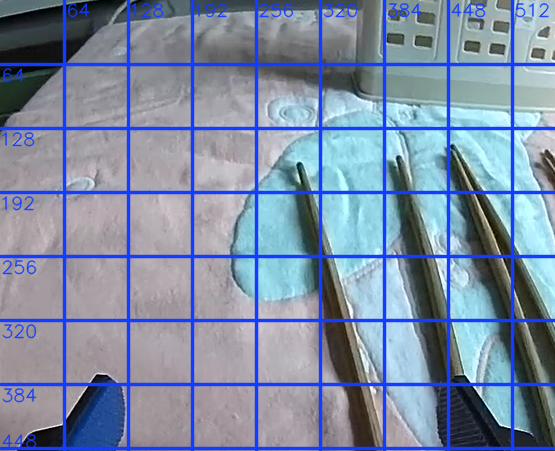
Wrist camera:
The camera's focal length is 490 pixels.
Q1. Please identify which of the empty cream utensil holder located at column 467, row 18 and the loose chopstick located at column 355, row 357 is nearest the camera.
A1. Closer: the loose chopstick

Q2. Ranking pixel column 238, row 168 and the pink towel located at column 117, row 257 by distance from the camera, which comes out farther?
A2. Pixel column 238, row 168 sits farther back.

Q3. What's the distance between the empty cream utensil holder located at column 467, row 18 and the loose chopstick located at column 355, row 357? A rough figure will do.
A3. It comes to 11 inches.

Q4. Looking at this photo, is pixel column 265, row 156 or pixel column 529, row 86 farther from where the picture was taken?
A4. Pixel column 529, row 86.

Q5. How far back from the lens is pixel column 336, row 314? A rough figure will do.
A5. Maybe 9 inches.

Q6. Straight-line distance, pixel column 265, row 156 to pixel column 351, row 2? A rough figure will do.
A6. I'd say 19 inches.

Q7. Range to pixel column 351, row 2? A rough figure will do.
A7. Roughly 27 inches.

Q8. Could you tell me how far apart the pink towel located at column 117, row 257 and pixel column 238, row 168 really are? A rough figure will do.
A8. approx 4 inches

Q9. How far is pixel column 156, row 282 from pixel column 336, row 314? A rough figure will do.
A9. Best guess: 3 inches.

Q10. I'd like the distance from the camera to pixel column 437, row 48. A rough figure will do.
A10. About 14 inches.

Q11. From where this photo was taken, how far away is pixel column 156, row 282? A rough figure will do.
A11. 9 inches.

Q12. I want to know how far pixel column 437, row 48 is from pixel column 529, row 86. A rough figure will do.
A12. Straight line: 4 inches.

